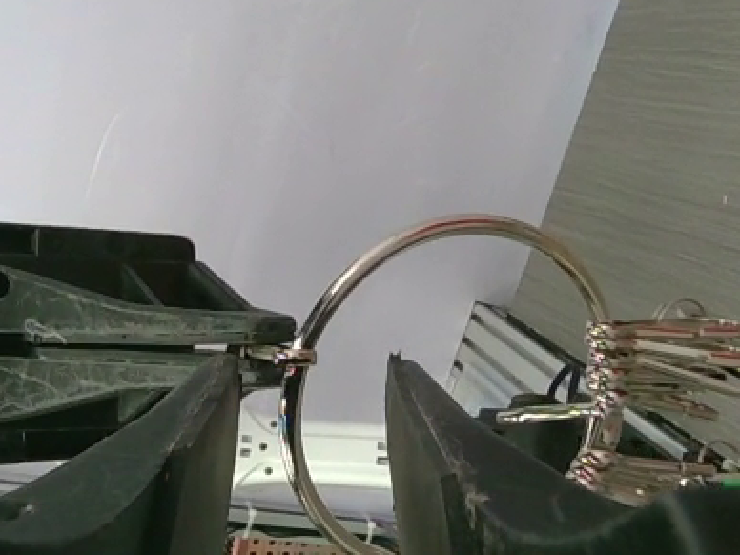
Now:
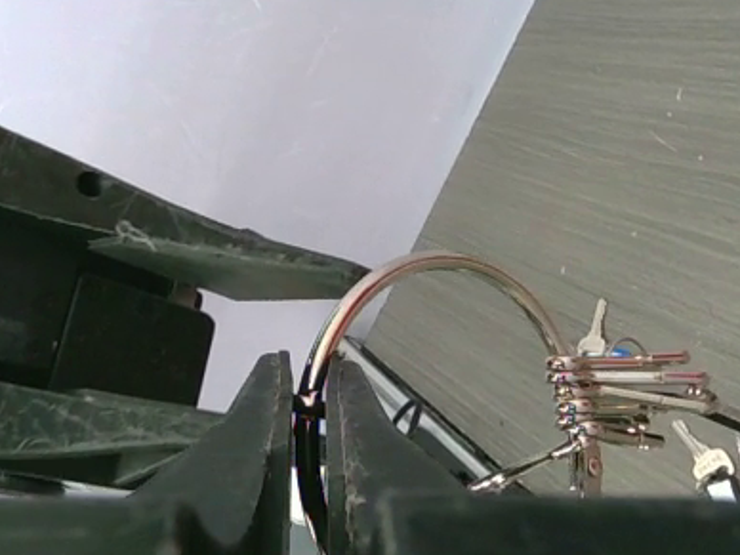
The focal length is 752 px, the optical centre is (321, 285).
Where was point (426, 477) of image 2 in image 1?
on the gripper
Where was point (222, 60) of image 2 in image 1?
[319, 37]
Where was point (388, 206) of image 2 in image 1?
[516, 162]
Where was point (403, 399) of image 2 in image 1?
[558, 365]
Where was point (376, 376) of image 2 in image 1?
[523, 343]
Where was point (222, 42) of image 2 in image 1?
[317, 19]
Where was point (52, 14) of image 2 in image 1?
[146, 22]
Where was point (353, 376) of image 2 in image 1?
on the gripper
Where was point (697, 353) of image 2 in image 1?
out of view
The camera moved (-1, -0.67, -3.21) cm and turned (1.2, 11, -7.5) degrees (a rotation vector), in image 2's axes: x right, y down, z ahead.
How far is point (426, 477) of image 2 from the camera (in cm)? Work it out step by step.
Same point in image 1: it moves with the camera, so can't triangulate
Depth by eye ≈ 8.6 cm
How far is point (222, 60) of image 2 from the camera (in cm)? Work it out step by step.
Same point in image 1: (319, 37)
Lens distortion: small
With the camera's turn undone = (319, 37) rotated by (-1.2, -11, 7.5) degrees = (206, 43)
Shift in y = 43 - 60 = -17 px
Pixels from centre = 43 - 285 = -242 px
Depth = (focal length × move down - pixels from centre × move ahead) / shift = (752 × (-0.67) - (-242) × (-3.21)) / (-17) = (-503.84 - 776.82) / (-17) = -1280.66 / (-17) = 75.3 cm
